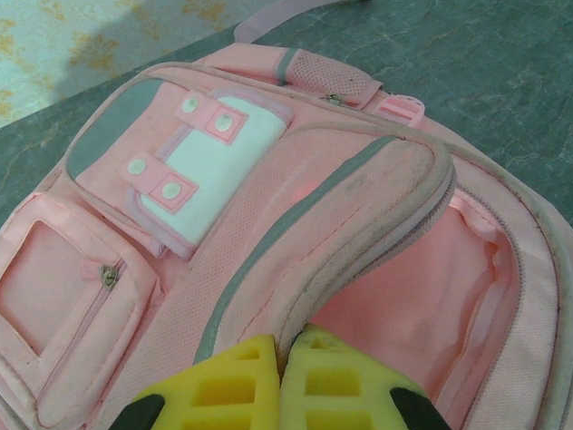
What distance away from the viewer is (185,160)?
256 millimetres

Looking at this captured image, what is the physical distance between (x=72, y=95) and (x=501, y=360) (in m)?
0.509

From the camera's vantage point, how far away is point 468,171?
0.582 feet

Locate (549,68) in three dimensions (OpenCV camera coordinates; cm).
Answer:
(23.8, -13.2, 32.2)

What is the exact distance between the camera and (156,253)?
23.6cm

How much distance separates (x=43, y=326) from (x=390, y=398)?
10.72 inches

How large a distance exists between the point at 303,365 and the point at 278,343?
1.2 cm

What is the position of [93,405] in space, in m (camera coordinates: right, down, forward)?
(-0.127, 0.126, 0.231)

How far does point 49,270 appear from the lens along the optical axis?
256 millimetres

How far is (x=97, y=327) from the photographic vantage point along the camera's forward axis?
236mm

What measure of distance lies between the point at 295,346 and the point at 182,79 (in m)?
0.265

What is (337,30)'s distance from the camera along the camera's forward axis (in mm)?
389

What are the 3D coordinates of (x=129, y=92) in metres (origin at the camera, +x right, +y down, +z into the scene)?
(-0.130, -0.102, 0.293)

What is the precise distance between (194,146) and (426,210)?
195 millimetres

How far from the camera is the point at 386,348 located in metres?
0.175

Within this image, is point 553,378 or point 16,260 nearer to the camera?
point 553,378

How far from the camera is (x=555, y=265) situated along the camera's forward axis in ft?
0.521

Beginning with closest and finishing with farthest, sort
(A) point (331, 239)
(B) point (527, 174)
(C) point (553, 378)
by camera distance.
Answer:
(A) point (331, 239), (C) point (553, 378), (B) point (527, 174)

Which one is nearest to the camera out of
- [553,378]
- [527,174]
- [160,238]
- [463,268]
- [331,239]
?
[331,239]

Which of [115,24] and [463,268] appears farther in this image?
[115,24]

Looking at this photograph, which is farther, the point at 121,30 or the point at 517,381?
the point at 121,30

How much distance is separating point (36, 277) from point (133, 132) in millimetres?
128

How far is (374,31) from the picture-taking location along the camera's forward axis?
37.8cm
